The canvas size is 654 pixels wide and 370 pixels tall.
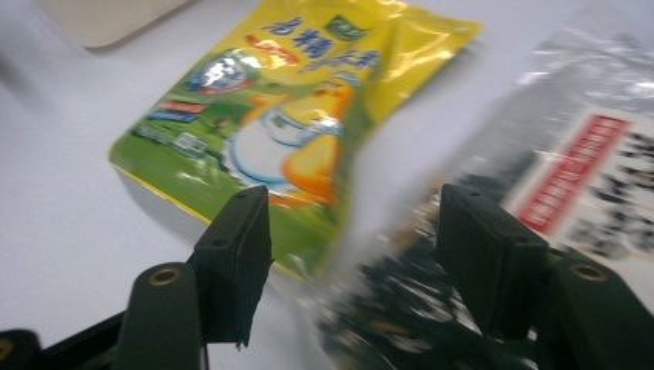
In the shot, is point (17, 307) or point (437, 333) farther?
point (17, 307)

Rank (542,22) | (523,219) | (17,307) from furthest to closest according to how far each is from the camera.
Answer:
(542,22), (17,307), (523,219)

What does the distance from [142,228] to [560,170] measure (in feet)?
0.65

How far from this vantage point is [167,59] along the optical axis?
9.31 inches

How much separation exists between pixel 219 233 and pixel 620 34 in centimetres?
28.5

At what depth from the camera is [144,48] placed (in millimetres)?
244

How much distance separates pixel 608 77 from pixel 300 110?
16.0 centimetres

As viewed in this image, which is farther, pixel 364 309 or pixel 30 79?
pixel 30 79

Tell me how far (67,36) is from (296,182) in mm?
247

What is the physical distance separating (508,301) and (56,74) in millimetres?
300

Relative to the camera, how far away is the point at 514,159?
5.95 inches

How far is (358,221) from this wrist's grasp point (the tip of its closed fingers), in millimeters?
53

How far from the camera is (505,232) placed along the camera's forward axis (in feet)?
0.23

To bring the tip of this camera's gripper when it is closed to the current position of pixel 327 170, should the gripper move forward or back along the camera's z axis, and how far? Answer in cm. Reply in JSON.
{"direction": "forward", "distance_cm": 3.5}

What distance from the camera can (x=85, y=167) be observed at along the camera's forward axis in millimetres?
192

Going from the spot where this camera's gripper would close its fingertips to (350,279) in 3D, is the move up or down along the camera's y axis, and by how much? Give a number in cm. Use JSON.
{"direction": "down", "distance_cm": 3.1}

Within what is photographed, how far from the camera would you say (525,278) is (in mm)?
68

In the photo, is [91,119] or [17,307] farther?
[91,119]

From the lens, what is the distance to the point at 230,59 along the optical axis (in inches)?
8.00

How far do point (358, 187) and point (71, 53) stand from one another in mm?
239

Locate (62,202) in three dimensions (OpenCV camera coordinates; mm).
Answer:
(-143, 10, 180)

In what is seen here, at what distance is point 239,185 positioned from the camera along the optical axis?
147mm

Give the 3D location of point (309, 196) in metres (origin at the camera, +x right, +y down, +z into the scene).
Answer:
(-0.007, 0.005, 0.143)

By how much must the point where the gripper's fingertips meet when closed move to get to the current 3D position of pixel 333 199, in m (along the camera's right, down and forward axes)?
(-0.006, 0.000, 0.036)

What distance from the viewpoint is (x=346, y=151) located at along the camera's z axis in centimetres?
16.2

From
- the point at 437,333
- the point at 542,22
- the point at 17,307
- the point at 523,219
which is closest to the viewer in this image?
the point at 437,333

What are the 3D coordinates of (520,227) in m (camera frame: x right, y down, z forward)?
(0.043, 0.009, 0.073)
